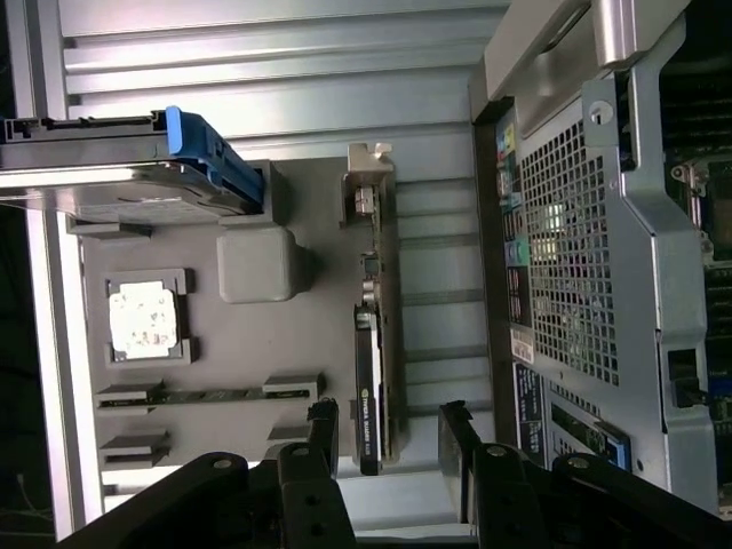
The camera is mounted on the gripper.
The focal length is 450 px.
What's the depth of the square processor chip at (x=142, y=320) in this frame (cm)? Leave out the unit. 29.5
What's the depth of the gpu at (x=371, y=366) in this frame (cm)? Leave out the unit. 23.7
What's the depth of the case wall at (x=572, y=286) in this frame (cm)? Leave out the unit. 21.0
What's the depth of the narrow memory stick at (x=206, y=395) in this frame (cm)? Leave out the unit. 30.0
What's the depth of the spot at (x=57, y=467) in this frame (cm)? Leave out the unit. 31.9
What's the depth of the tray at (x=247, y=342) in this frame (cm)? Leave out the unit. 31.2
